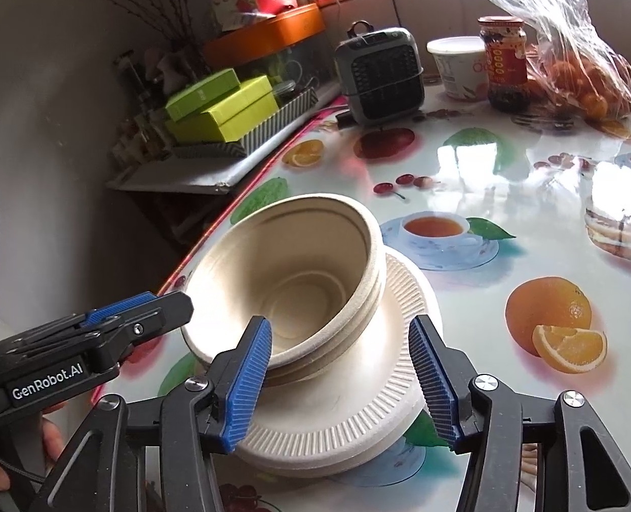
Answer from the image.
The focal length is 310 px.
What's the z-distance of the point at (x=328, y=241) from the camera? 21 cm.
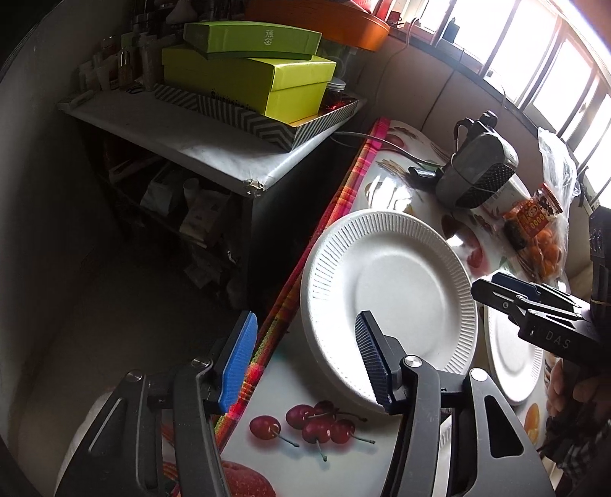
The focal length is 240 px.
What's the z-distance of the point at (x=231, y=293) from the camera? 64 cm.
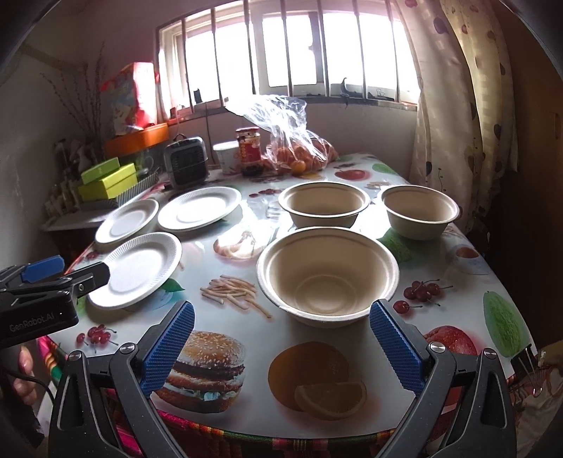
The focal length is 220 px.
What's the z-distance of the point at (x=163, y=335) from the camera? 7 cm.
